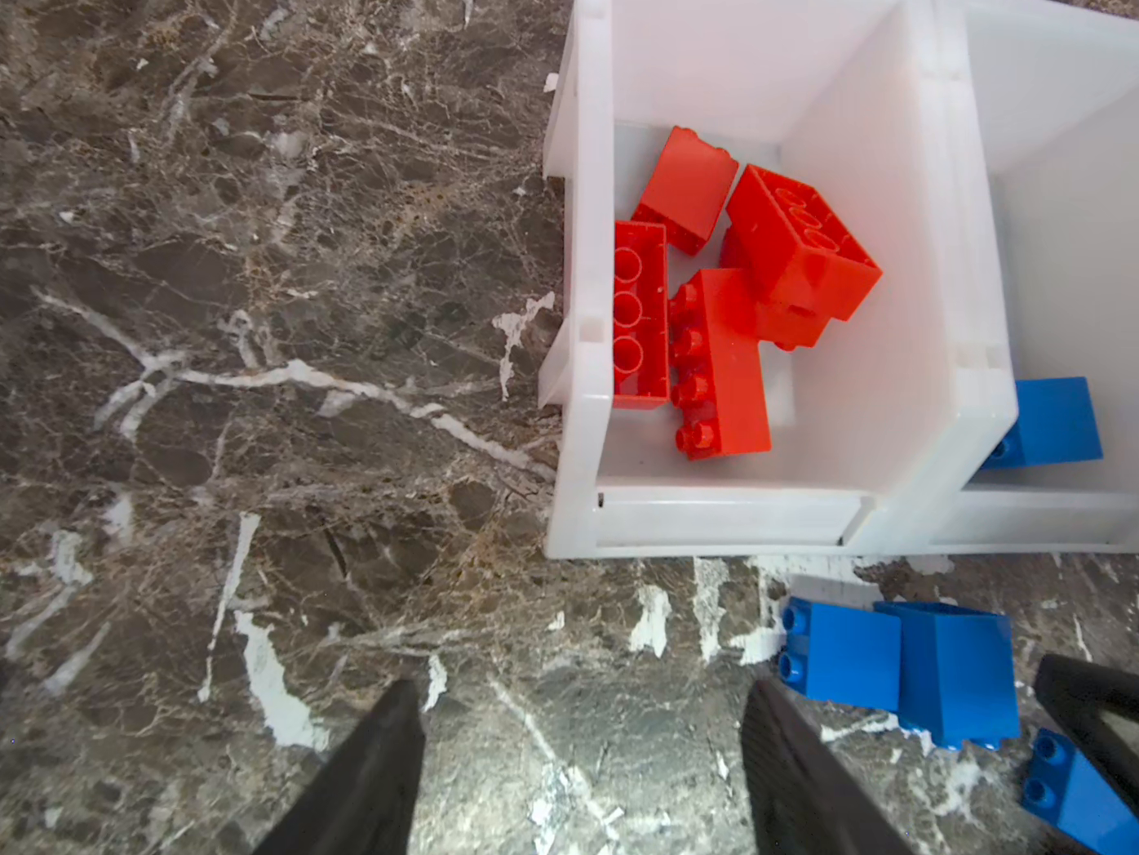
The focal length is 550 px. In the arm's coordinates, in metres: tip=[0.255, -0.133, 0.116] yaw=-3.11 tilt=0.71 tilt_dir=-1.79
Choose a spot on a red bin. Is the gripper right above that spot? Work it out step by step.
Red bin: pixel (705, 517)
Spot straight below the gripper: (510, 617)
Offset right in the image ≈ 0.058 m
Offset up in the image ≈ 0.032 m
Image right, in the arm's axes = (cos(yaw), sin(yaw)) = (cos(-3.11), sin(-3.11)) = (-1.000, -0.032)
Image up, in the arm's axes = (-sin(yaw), cos(yaw)) = (0.032, -1.000)
Move = offset right × image right + offset up × image up = 0.058 × (-1.000, -0.032) + 0.032 × (0.032, -1.000) = (-0.057, -0.034) m
Target = tip + move = (0.255, -0.133) + (-0.057, -0.034) = (0.198, -0.167) m
Length of the move = √((-0.057)² + (-0.034)²) = 0.066 m
Lined up (within 0.02 m)? 0.066 ≥ 0.02, so no
